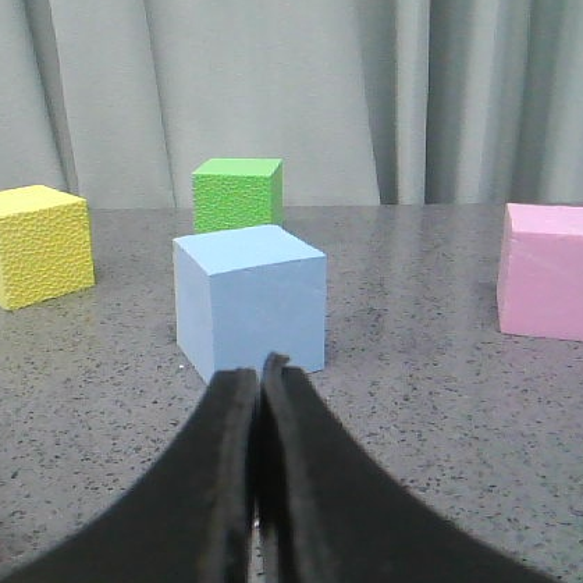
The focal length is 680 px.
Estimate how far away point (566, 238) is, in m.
0.352
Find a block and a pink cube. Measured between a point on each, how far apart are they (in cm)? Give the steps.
Block: at (25, 237), depth ≈ 41.4 cm
Pink cube: at (569, 258), depth ≈ 35.5 cm
Difference in the image plane ≈ 30.2 cm
Depth difference = 41.4 - 35.5 = 5.9 cm
Distance = √(difference in the image plane² + depth difference²) = √(30.2² + 5.9²) = 30.8 cm
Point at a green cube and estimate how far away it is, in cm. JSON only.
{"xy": [238, 194], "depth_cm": 50.7}
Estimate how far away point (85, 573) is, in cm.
6.0
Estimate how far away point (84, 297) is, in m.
0.438
